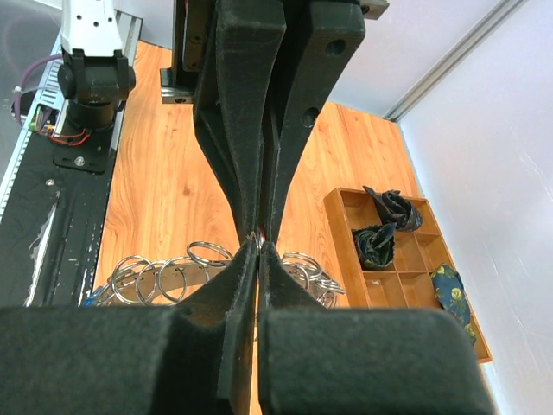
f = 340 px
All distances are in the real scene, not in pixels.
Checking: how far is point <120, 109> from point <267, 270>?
0.563 m.

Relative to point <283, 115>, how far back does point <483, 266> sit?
0.572 m.

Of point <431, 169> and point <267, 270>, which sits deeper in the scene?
Point <431, 169>.

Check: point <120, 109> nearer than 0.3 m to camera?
Nope.

